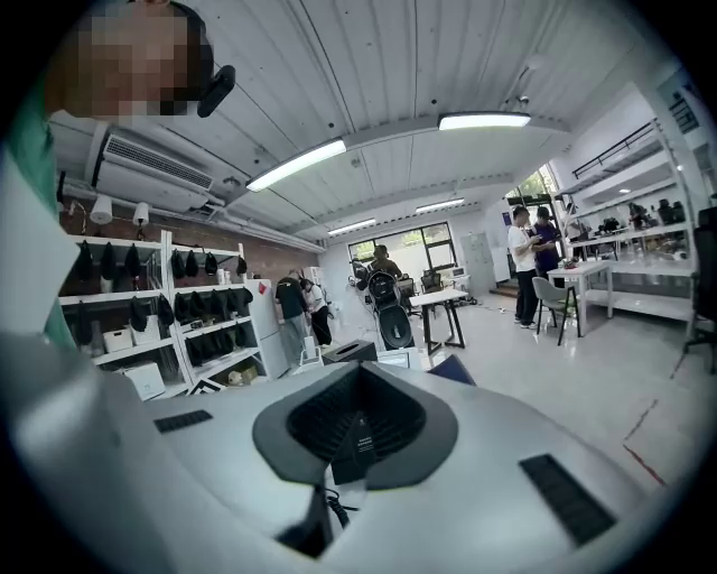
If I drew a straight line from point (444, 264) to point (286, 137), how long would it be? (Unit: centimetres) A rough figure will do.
474 cm.
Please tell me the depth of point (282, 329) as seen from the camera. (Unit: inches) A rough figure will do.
104 in.
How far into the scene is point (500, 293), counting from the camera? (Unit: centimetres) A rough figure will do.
396 cm.
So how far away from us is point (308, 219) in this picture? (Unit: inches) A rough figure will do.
149 in.
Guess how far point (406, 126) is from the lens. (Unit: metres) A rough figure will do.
1.51 m.
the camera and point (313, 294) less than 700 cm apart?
Yes.
